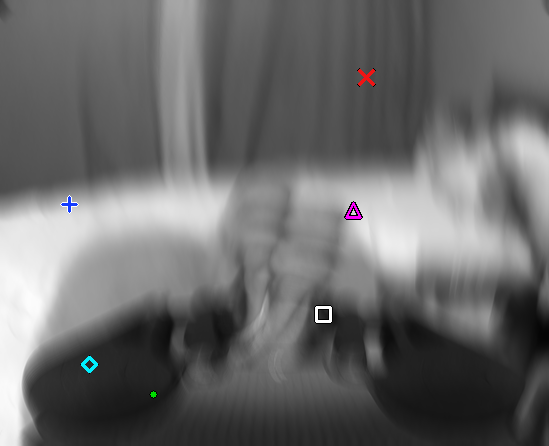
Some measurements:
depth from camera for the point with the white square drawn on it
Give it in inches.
4.0 inches.
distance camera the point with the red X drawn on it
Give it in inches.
46.4 inches.
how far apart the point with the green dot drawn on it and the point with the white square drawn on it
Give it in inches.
2.9 inches.
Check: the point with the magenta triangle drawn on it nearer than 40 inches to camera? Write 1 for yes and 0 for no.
1
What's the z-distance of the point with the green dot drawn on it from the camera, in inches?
1.8 inches.
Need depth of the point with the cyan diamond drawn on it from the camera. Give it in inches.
1.9 inches.
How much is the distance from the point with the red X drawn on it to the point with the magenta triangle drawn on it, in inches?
43.7 inches.
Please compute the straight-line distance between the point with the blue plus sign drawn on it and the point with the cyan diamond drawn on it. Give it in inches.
23.2 inches.
